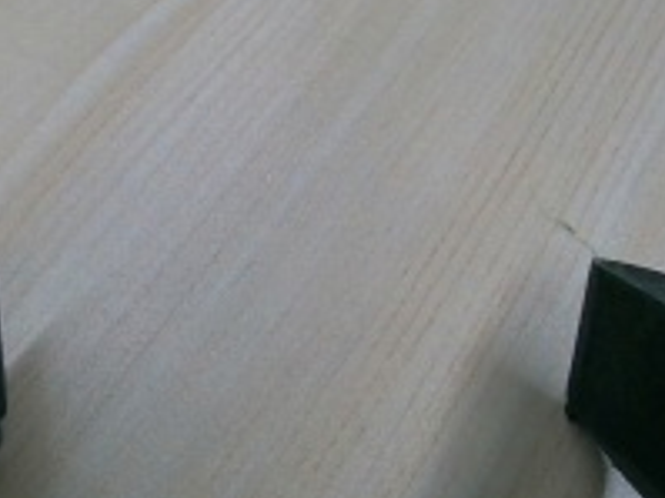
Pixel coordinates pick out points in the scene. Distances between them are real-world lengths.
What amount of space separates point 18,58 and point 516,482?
0.108 m

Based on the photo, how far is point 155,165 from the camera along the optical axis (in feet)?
0.391

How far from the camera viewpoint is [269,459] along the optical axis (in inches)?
3.90

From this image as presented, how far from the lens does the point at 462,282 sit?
116 mm

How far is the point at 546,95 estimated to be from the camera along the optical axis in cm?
13.7

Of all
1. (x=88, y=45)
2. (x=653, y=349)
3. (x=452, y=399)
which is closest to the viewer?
(x=653, y=349)

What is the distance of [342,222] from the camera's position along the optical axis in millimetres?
119

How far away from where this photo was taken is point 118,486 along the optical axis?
94 mm

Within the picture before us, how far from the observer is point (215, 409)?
10.1 centimetres

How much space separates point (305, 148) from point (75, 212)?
4.0cm

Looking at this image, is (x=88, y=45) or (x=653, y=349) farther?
(x=88, y=45)

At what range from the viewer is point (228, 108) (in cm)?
12.7

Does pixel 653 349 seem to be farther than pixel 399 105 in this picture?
No

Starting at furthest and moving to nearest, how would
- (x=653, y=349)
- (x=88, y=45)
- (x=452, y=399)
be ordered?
(x=88, y=45) → (x=452, y=399) → (x=653, y=349)

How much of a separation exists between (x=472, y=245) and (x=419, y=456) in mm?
35

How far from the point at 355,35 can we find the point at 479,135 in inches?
1.19

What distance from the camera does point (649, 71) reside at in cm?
14.2

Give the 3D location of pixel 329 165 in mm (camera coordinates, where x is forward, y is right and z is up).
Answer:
(124, -1, 14)

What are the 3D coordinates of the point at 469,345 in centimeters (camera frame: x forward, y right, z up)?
(11.1, 2.0, -1.4)

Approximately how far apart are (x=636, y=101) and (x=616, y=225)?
2.7 cm

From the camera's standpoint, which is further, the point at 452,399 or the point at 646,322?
the point at 452,399

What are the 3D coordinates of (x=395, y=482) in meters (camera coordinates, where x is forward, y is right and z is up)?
(0.100, 0.008, -0.032)
